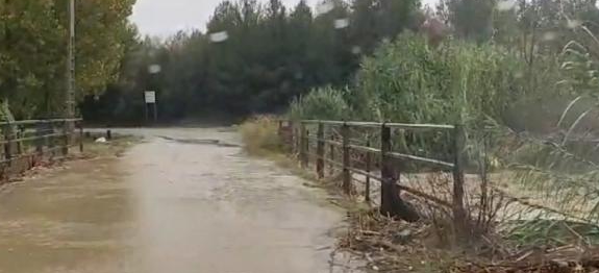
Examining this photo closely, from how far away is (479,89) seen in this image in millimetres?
15739

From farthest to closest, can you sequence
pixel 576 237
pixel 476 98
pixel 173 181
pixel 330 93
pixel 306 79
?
pixel 306 79
pixel 330 93
pixel 476 98
pixel 173 181
pixel 576 237

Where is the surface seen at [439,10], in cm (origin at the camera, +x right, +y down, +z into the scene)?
(665, -599, 4024)

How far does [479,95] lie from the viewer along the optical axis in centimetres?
1548

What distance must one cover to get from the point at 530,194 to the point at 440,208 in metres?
0.69

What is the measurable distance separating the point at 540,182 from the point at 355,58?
124 feet

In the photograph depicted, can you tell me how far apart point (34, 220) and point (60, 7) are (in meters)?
16.1

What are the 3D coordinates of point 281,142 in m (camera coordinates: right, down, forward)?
(-0.44, 0.14, 21.00)

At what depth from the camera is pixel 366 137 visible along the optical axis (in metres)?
9.83

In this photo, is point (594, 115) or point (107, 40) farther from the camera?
point (107, 40)

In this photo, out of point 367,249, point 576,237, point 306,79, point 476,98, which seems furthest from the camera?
point 306,79

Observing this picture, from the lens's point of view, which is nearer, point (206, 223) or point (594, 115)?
point (594, 115)

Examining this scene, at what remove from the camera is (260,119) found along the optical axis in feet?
102

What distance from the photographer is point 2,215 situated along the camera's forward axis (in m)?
8.38

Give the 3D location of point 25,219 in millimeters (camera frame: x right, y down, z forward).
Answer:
(-2633, 796, 8063)

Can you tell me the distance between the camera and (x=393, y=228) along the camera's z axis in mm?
6936

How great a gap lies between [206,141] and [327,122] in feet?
53.4

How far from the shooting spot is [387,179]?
7.76 metres

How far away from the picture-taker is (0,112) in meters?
13.9

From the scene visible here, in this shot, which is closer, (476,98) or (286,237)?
(286,237)

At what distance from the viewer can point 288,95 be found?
46092 millimetres

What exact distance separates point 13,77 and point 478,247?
18.5m

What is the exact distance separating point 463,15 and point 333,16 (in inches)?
476
